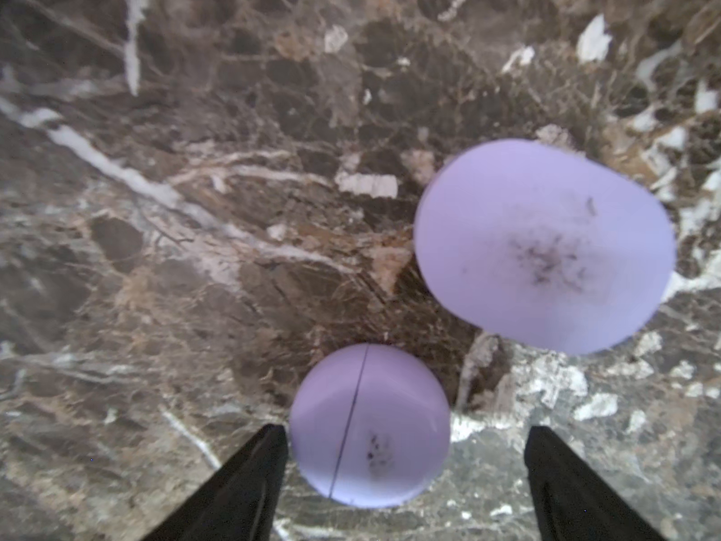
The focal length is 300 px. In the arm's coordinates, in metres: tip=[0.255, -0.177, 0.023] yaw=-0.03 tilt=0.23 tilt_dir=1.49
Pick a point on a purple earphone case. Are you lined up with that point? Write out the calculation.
Purple earphone case: pixel (371, 427)
Where the gripper would land: (405, 441)
Gap right in the image ≈ -0.009 m
Gap up in the image ≈ 0.012 m
Image right, in the arm's axes = (cos(yaw), sin(yaw)) = (cos(-0.03), sin(-0.03)) = (1.000, -0.030)
Image up, in the arm's axes = (-sin(yaw), cos(yaw)) = (0.030, 1.000)
Move = gap right * image right + gap up * image up = -0.009 * (1.000, -0.030) + 0.012 * (0.030, 1.000) = (-0.009, 0.012) m
Goal = tip + move = (0.255, -0.177) + (-0.009, 0.012) = (0.246, -0.165) m
Distance to move = sqrt((-0.009)^2 + 0.012^2) = 0.015 m
Lined up (within 0.02 m)? 0.015 < 0.02, so yes
